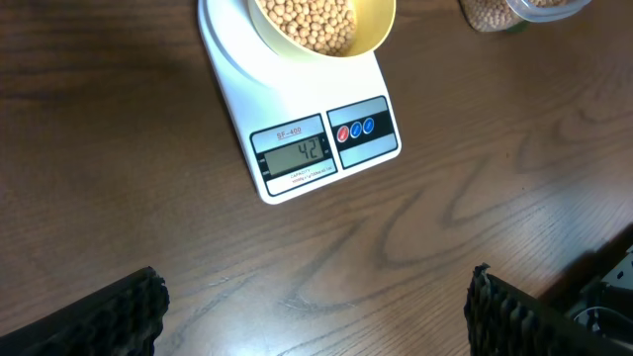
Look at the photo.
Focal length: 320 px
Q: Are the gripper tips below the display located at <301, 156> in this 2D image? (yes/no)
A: Yes.
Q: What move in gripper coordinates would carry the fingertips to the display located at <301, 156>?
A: You'd move 16 millimeters left, 34 millimeters down and 187 millimeters forward.
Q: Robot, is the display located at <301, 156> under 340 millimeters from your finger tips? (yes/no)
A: yes
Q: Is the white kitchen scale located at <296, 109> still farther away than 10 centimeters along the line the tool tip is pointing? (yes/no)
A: yes
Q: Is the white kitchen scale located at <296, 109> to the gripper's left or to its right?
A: Easy: left.
